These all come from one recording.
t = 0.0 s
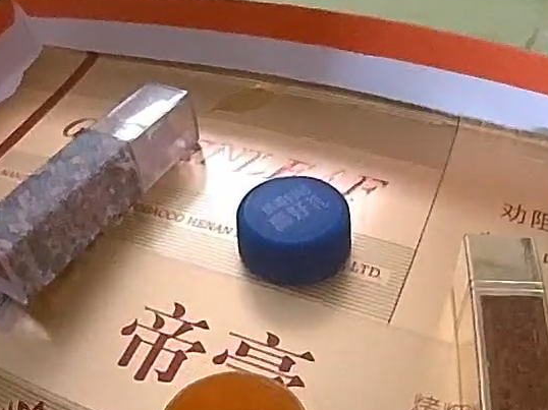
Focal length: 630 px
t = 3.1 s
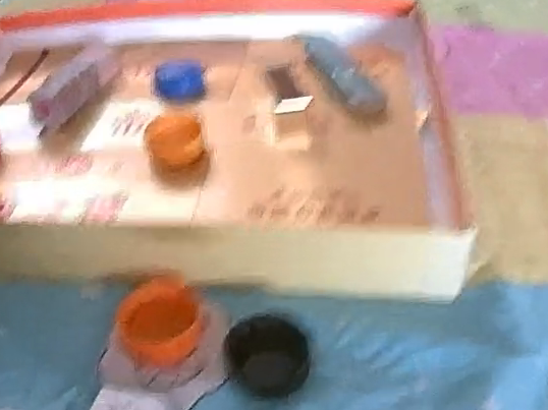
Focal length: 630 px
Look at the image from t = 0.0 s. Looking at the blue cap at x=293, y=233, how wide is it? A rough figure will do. My estimate is 3 centimetres.
